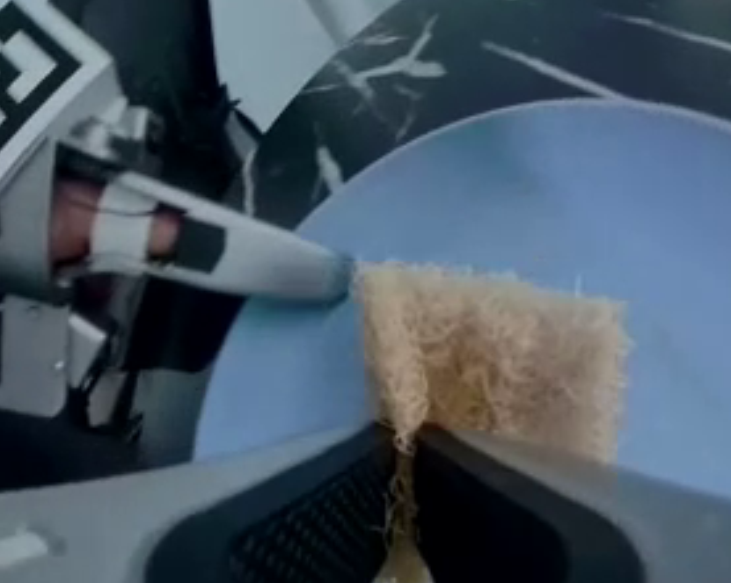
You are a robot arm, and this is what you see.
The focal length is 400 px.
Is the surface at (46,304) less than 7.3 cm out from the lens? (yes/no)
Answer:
No.
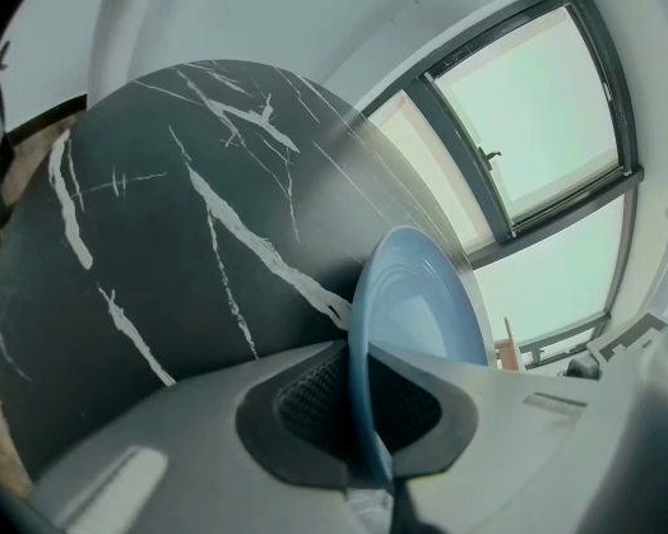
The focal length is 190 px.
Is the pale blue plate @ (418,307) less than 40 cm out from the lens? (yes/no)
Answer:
Yes.
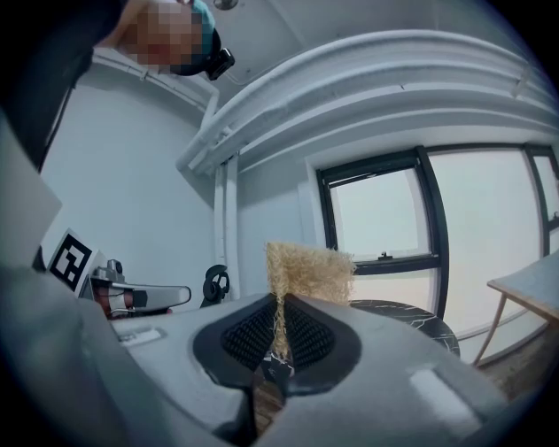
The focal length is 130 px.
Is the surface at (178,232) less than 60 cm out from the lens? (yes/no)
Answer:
No.
